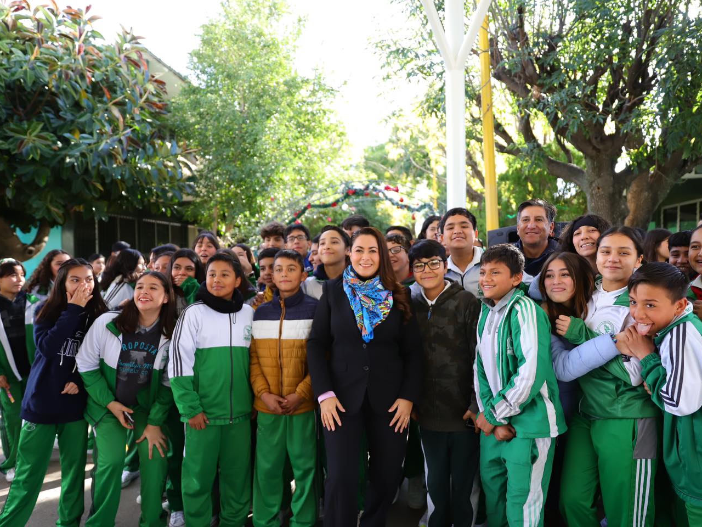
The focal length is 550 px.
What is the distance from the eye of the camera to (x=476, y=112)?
12.3m

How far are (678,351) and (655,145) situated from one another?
6.97 m

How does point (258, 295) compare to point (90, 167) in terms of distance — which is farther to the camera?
point (90, 167)

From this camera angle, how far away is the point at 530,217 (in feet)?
12.2

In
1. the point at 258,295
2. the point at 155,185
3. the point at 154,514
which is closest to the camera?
the point at 154,514

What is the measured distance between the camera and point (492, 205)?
7274 millimetres

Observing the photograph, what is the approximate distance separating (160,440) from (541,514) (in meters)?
2.16

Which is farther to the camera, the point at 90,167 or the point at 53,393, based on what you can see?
the point at 90,167

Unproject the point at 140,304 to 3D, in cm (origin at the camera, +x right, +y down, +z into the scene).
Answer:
(-127, 25, 335)

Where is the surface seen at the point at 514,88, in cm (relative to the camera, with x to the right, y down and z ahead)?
(281, -302, 938)

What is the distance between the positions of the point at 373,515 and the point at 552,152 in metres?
10.2

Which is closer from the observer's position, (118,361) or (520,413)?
(520,413)

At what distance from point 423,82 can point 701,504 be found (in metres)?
8.86

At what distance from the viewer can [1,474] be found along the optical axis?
4.44 meters

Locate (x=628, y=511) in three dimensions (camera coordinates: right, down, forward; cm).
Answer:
(135, 121, 265)

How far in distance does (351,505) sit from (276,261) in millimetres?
1462

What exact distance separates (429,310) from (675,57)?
617 cm

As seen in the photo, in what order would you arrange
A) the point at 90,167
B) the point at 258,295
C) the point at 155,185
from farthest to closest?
the point at 155,185
the point at 90,167
the point at 258,295

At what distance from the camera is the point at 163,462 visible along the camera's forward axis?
3.26 meters

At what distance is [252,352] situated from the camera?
3.35 metres

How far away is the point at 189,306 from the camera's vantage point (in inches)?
132

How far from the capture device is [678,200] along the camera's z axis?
13546mm

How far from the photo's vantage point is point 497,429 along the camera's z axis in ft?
9.26
